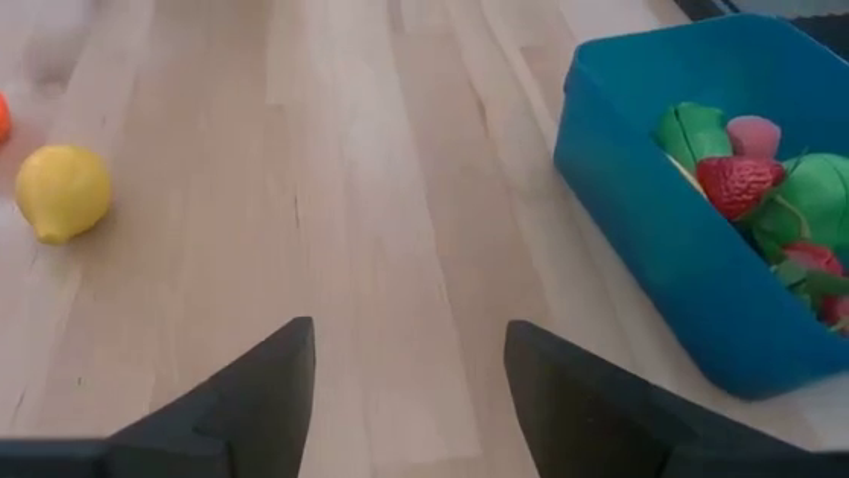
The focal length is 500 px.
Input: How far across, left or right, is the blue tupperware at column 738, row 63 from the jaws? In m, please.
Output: right 0.209m
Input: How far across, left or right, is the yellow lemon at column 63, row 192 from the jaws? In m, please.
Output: left 0.161m
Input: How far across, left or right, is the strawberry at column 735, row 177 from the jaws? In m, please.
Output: right 0.167m
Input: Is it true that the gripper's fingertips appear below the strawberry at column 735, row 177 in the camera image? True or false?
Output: true
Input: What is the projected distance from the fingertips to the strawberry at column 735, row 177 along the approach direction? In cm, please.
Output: 13.9cm
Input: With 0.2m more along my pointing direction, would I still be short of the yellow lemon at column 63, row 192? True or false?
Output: false
